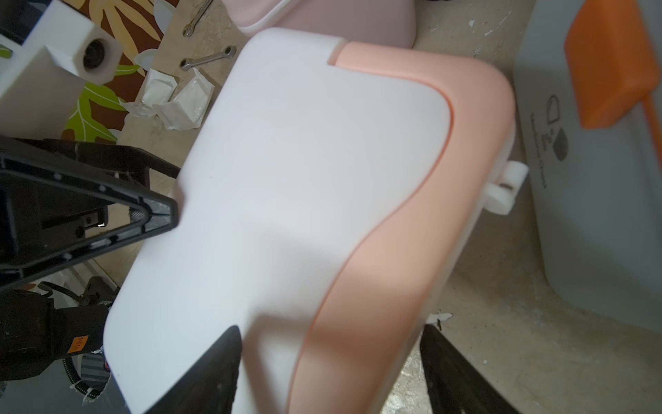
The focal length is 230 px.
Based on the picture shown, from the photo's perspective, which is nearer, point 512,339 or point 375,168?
point 375,168

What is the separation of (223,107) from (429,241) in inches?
5.14

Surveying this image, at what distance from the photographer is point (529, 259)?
0.189 meters

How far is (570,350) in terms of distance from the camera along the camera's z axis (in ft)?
0.556

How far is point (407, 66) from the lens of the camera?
0.312ft

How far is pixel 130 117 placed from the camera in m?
0.512

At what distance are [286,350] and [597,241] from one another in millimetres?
174

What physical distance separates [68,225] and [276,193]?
14.7cm

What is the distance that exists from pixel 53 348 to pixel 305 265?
1.425 feet

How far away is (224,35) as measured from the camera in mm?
432

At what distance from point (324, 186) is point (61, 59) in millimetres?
174

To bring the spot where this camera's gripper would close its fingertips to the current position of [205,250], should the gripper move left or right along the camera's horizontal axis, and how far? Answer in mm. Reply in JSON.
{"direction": "left", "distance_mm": 64}

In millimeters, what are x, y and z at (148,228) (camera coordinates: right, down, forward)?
(-99, 11, 127)

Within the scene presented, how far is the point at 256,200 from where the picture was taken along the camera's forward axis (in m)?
0.111

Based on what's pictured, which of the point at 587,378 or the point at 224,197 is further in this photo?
the point at 587,378

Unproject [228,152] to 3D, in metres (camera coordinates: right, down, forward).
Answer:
(-0.055, -0.028, 0.127)

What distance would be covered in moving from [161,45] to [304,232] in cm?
66.1

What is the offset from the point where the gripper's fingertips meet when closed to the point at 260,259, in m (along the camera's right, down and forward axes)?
(-0.031, -0.029, 0.008)

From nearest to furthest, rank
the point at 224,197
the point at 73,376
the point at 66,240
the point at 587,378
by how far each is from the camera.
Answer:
the point at 224,197 → the point at 66,240 → the point at 587,378 → the point at 73,376

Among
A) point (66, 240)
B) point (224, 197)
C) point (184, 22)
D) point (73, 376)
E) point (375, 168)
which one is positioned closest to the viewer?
point (375, 168)

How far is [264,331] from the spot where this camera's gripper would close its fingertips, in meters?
0.027

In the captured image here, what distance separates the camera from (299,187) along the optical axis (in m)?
0.103

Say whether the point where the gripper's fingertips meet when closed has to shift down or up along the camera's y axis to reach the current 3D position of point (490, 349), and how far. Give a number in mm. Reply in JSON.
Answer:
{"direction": "down", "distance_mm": 57}

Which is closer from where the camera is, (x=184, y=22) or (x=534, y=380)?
(x=534, y=380)

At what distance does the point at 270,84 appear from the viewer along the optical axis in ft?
0.410

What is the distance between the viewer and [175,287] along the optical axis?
125 millimetres

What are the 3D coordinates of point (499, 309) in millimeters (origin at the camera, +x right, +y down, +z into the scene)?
(140, 79, 190)
